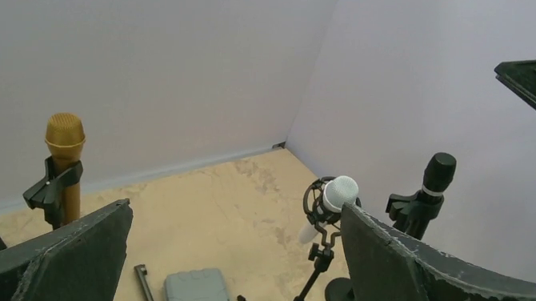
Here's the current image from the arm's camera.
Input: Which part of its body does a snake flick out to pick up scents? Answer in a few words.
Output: Its forked tongue
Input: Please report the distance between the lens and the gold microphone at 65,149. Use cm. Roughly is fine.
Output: 45 cm
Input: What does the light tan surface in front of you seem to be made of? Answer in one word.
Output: Wood
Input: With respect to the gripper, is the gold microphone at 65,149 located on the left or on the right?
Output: Left
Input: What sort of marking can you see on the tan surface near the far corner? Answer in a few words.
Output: Faint, slightly darker blotches
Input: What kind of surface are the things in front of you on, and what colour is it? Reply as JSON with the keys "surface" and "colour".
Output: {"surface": "tabletop", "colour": "light tan"}
